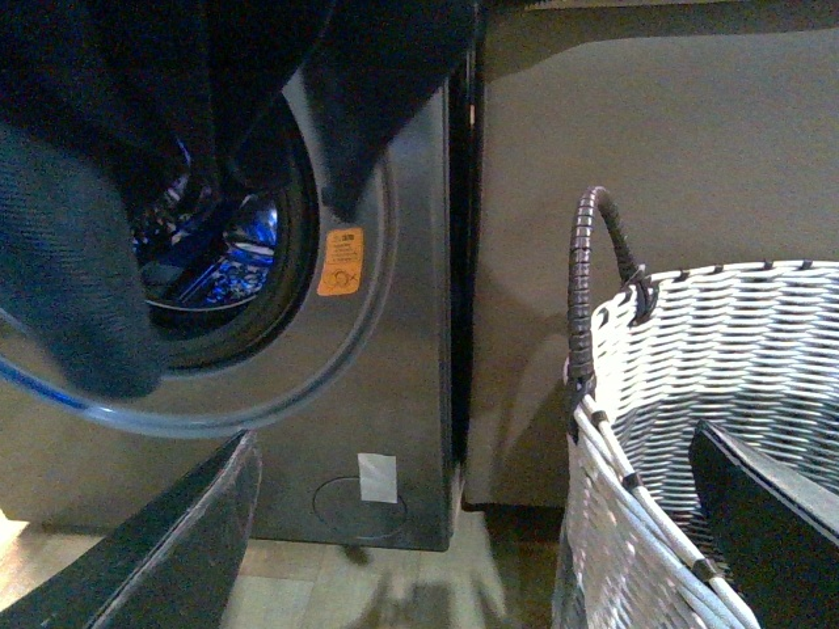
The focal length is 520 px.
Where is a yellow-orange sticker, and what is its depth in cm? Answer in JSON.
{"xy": [341, 261], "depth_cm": 45.6}
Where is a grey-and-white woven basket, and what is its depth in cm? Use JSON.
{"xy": [733, 380], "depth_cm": 45.6}
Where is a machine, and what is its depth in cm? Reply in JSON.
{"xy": [407, 329], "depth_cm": 48.0}
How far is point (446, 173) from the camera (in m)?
0.412
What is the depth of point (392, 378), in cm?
51.0
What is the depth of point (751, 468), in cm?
7.9
